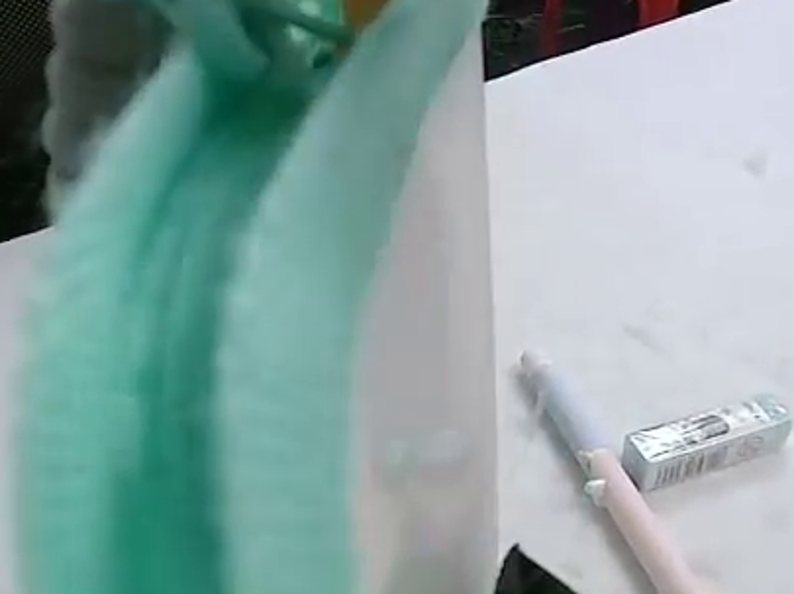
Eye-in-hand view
Q: What does the small box measure lengthwise (mm)? Roughly is fine.
A: 61 mm.
Q: Ignore everything else; how wide is the small box (mm)? Roughly is fine.
A: 20 mm.
Q: Measure the straight-line distance from the small box at pixel x=675, y=451 to the pen at pixel x=610, y=487. Measure in mm. Roughly is fine.
A: 26 mm.
